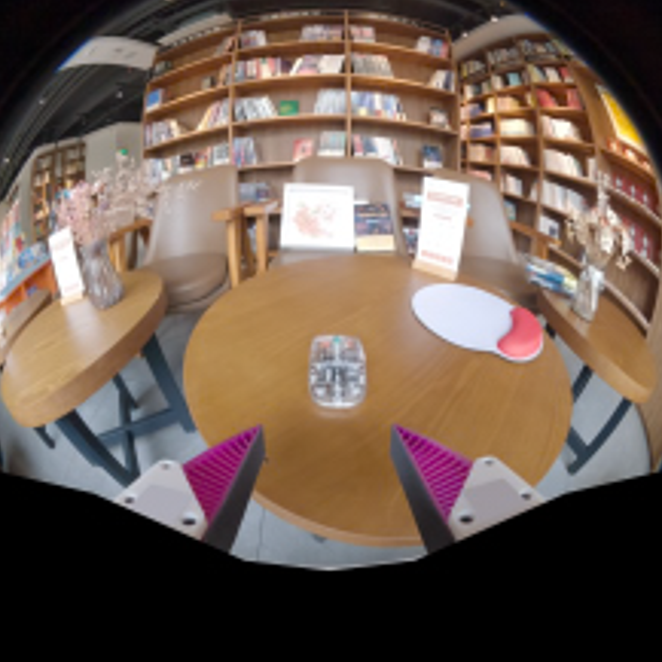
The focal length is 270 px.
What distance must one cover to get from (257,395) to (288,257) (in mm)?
764

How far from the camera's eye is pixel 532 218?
2141mm

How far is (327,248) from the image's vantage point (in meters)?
1.03

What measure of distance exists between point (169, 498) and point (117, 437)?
2.821 feet

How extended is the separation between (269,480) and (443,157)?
2556mm

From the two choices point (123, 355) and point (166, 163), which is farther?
point (166, 163)

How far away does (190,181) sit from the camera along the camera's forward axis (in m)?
1.00

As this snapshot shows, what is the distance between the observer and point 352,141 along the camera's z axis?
1.62 meters

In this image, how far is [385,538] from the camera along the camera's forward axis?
0.15m

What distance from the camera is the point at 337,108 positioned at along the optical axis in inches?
56.26

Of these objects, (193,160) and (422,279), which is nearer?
(422,279)

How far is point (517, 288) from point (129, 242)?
175.9 cm

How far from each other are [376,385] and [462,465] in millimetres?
189

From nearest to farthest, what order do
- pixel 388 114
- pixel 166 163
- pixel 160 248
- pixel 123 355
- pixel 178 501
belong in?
pixel 178 501
pixel 123 355
pixel 160 248
pixel 388 114
pixel 166 163

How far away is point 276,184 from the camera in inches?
77.80

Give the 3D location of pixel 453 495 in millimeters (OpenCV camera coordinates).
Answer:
(46, 62, 78)

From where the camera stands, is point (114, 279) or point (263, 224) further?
point (263, 224)

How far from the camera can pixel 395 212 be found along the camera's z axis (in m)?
1.06

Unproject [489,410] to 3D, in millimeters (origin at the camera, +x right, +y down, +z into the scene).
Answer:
(176, 88, 249)

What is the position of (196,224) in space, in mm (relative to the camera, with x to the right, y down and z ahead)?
(-617, -490, 1046)

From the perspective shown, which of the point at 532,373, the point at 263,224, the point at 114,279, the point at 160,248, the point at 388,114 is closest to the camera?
the point at 532,373

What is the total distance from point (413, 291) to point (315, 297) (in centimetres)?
18.9

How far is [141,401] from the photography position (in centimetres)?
85.5
